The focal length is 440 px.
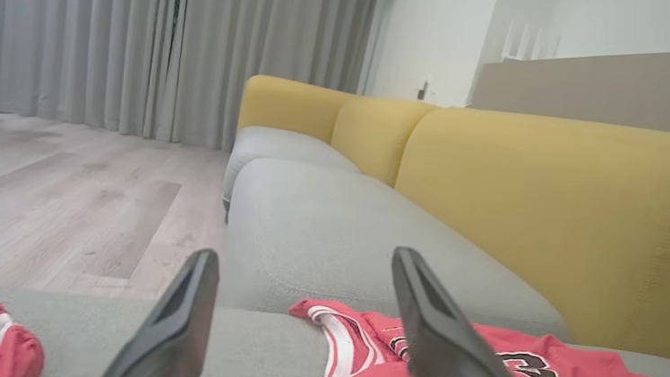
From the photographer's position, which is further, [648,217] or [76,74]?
[76,74]

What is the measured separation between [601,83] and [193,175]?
6.708 ft

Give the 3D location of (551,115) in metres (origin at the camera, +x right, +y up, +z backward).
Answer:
(0.688, 0.232, -1.468)

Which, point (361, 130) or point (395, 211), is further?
point (361, 130)

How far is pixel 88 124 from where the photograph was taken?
336.5 centimetres

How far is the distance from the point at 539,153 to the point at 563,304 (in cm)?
35.1

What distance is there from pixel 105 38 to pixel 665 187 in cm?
359.7

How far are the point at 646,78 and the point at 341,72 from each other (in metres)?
2.77

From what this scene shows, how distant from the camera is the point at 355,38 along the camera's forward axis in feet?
12.17

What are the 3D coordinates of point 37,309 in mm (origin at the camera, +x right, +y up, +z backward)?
(-262, -106, -355)

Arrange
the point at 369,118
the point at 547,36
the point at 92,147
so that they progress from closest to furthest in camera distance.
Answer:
the point at 547,36 → the point at 369,118 → the point at 92,147

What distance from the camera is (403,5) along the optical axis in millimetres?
3015

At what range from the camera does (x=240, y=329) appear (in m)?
0.39

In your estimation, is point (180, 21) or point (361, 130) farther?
point (180, 21)

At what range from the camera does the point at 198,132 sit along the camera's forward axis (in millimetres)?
3574

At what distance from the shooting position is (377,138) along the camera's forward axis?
2.01 meters

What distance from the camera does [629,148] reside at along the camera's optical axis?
2.683 feet

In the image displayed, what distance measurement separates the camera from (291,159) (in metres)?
1.66

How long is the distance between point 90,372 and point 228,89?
11.396 ft

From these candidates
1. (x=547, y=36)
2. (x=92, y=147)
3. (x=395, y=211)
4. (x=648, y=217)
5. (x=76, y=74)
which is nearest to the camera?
(x=648, y=217)

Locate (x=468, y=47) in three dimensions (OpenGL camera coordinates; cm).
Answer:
(58.8, 62.3, -205.2)

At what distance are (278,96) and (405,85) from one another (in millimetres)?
785

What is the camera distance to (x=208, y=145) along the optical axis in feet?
11.84
